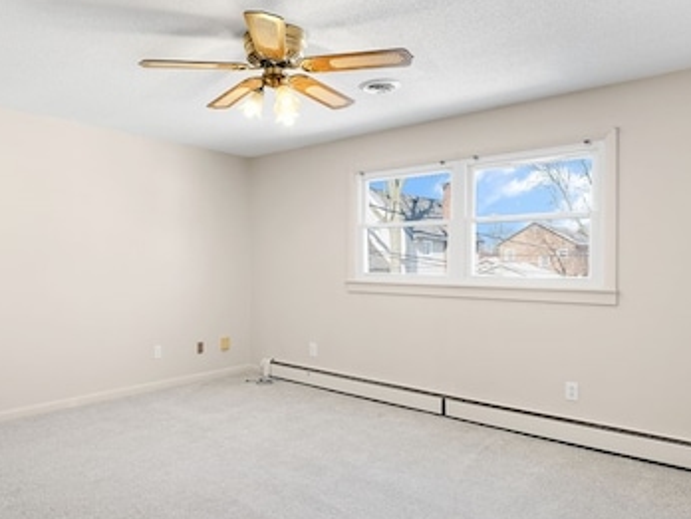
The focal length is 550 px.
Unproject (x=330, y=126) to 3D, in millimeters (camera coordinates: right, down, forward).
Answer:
(-155, -1079, 4559)

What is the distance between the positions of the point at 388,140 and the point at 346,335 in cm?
173

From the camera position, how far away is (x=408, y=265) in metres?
4.84

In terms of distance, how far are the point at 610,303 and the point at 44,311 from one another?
155 inches

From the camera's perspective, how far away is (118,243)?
447 cm

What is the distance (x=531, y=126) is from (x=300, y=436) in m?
2.66

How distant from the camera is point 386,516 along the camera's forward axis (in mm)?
2663

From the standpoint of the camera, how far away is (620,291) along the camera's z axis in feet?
12.6

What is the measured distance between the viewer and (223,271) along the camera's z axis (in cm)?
545

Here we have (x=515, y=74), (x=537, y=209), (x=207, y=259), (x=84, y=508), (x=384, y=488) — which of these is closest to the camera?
(x=84, y=508)

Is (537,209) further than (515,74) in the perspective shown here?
Yes

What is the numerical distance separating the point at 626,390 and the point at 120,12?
11.9 ft

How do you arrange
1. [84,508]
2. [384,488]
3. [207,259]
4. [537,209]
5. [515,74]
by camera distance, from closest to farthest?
1. [84,508]
2. [384,488]
3. [515,74]
4. [537,209]
5. [207,259]

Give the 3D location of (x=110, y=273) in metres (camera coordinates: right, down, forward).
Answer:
(-2.00, 0.12, 4.40)

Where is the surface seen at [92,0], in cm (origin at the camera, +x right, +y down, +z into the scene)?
(-108, -110, 220)

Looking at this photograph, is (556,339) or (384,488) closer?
(384,488)

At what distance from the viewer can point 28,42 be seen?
2.56m

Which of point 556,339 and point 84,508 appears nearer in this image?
point 84,508

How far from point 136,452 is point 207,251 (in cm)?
243

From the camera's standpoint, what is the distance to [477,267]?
14.7ft

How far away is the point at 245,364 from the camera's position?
223 inches

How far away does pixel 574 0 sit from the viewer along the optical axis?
2593 millimetres

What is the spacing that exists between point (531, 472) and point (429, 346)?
1.40 metres
